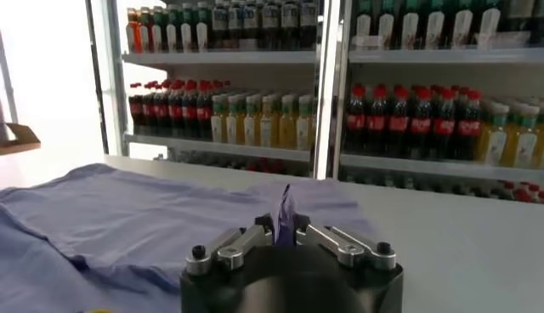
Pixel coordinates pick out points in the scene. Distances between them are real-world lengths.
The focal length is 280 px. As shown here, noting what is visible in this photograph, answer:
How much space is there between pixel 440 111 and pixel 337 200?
2.214 feet

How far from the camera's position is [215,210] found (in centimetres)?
40.4

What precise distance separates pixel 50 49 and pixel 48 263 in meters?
2.671

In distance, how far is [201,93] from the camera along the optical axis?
1164mm

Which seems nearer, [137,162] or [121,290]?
[121,290]

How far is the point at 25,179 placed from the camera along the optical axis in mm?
507

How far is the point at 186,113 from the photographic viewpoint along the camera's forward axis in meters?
1.191

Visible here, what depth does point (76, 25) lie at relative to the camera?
208.0 cm

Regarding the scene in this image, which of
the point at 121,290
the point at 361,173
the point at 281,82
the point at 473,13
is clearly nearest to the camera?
the point at 121,290

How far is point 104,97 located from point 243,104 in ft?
4.964

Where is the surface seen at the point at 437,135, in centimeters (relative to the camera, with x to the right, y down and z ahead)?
(53.2, -8.0, 92.0)

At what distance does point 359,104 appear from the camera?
973 mm

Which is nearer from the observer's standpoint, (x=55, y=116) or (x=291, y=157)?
(x=291, y=157)

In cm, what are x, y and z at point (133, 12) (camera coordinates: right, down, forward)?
(-61.2, -63.8, 121.0)

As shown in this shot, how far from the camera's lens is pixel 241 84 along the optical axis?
1443mm

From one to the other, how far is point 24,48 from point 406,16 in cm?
288.4

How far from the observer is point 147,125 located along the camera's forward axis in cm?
128.3

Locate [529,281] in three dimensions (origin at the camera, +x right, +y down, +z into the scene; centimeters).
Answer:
(24.7, 11.9, 27.3)

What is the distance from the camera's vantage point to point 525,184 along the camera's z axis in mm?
1030

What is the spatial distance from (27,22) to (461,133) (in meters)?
3.057

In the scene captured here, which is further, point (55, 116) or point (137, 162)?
point (55, 116)

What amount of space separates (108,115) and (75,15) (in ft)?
2.480

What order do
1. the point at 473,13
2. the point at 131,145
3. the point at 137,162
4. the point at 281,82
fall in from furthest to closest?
the point at 131,145 > the point at 281,82 > the point at 473,13 > the point at 137,162
